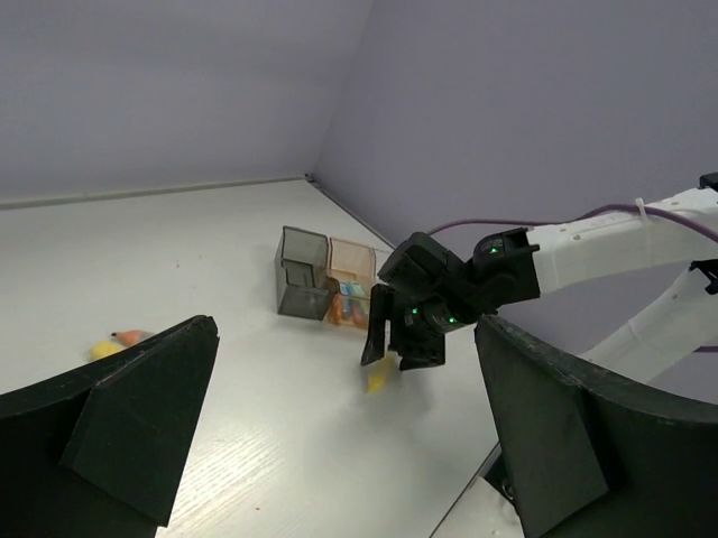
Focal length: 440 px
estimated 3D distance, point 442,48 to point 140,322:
28.8 inches
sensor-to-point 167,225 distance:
28.6 inches
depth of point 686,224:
15.3 inches
